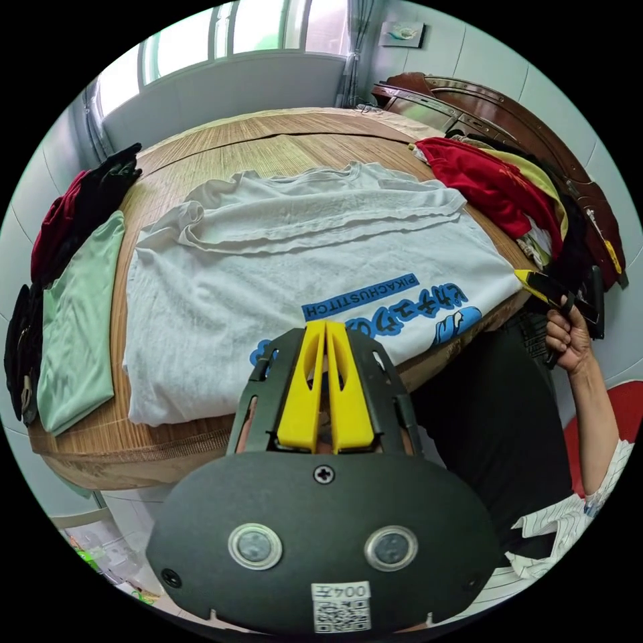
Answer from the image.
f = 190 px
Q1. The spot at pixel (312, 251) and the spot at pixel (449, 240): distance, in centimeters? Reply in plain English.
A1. The estimated distance from the spot at pixel (449, 240) to the spot at pixel (312, 251) is 25.9 cm.

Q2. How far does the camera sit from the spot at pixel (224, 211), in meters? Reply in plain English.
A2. Looking through the camera, the spot at pixel (224, 211) is about 0.236 m away.

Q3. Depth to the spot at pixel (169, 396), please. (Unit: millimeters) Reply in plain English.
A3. In this image, the depth of the spot at pixel (169, 396) is roughly 132 mm.

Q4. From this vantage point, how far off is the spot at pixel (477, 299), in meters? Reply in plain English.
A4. The estimated depth of the spot at pixel (477, 299) from the camera is 0.231 m.

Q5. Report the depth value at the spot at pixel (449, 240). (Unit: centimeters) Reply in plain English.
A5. The spot at pixel (449, 240) has a depth from the camera of 28.4 cm.

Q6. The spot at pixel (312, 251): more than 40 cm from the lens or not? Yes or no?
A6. no

